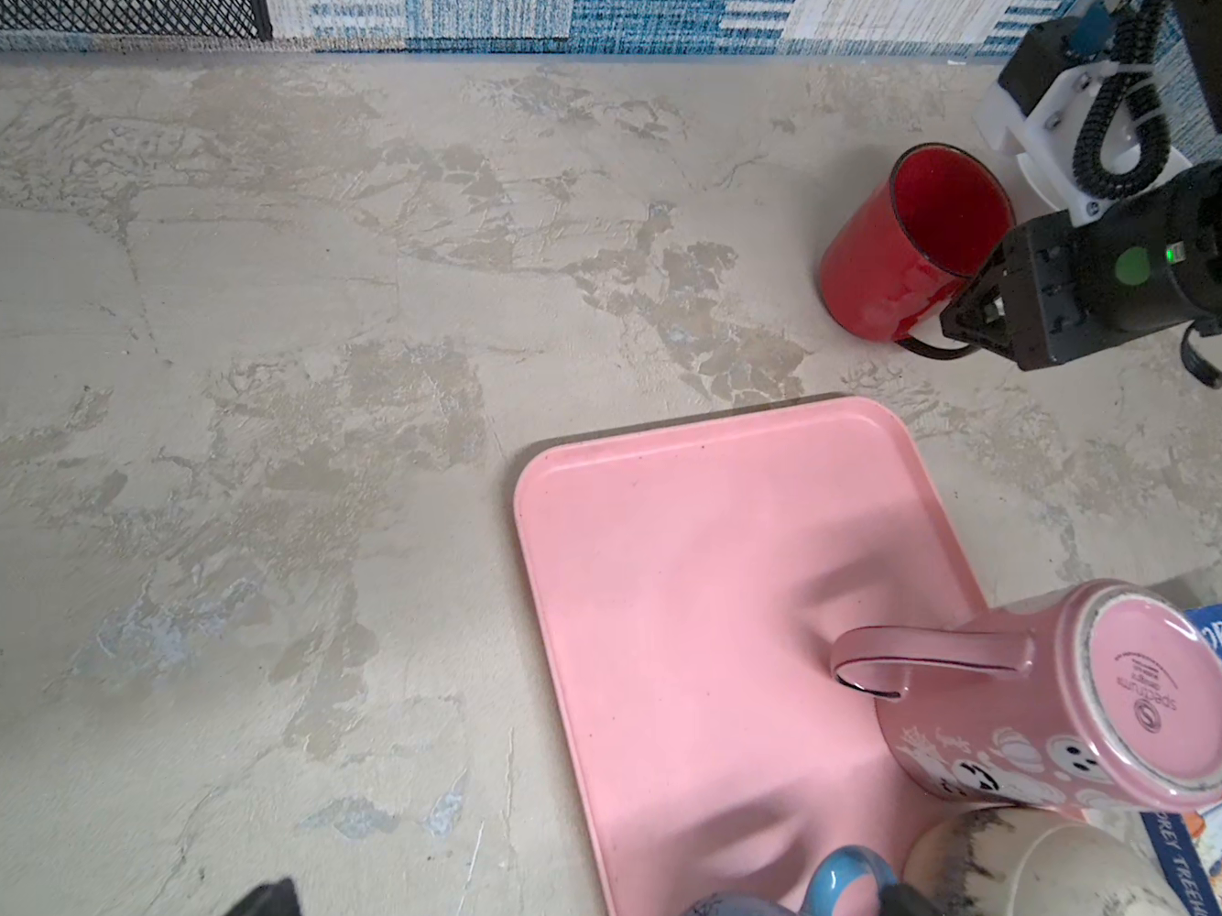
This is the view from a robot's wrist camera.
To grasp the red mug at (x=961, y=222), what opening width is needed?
Roughly 7.7 cm
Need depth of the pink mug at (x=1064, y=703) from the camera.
Roughly 23.8 cm
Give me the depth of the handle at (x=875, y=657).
Roughly 30.6 cm
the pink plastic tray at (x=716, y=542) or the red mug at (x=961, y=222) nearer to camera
The pink plastic tray
